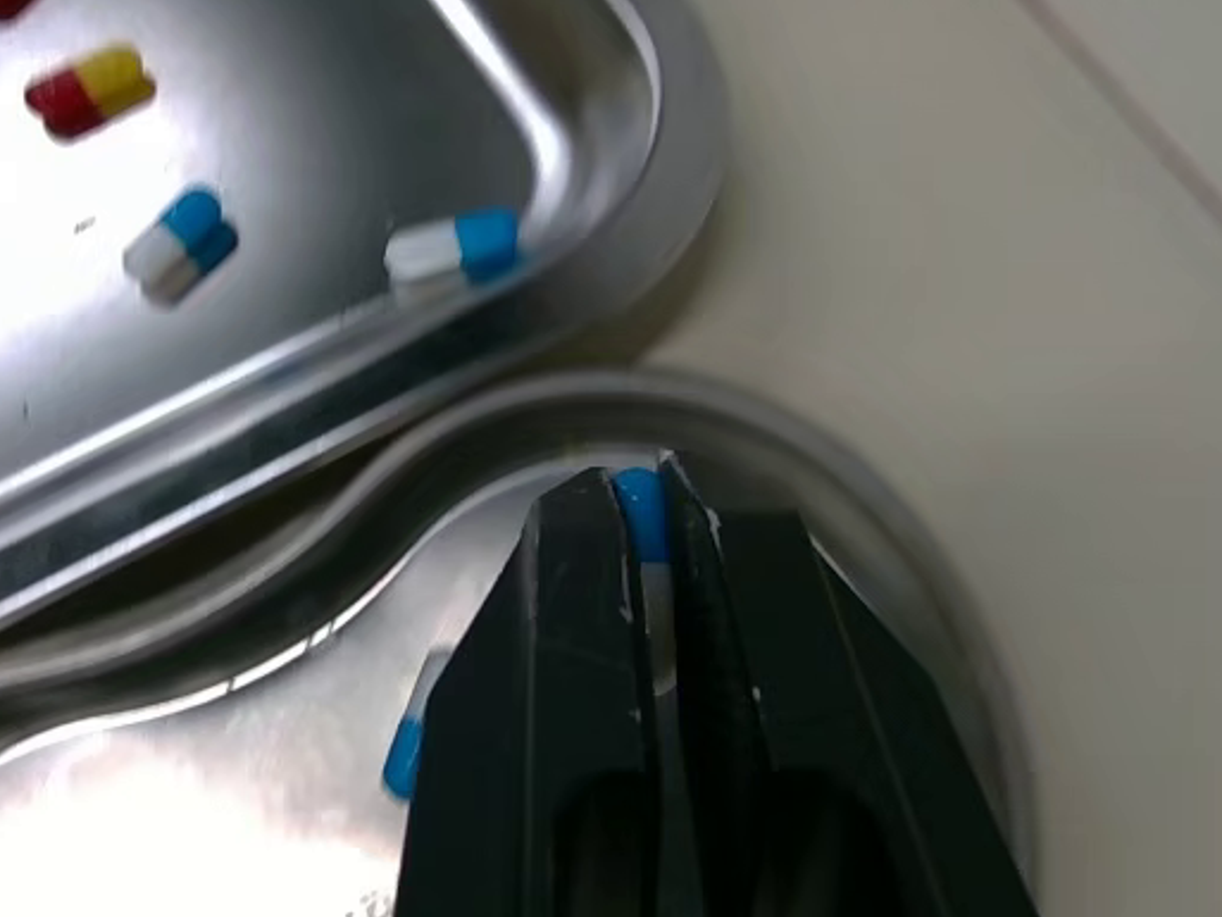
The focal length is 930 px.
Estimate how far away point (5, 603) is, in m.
0.117
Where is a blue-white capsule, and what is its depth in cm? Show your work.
Pixel: (194, 239)
Endpoints: (142, 286), (221, 210)
Span in pixels = √((221 - 142)² + (286 - 210)²) = 110 px
Real span ≈ 1.9 cm
Distance = focal length · real span / span in pixels = 930 · 1.9 / 110 = 16.1 cm
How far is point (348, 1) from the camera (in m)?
0.180
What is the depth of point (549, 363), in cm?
13.7
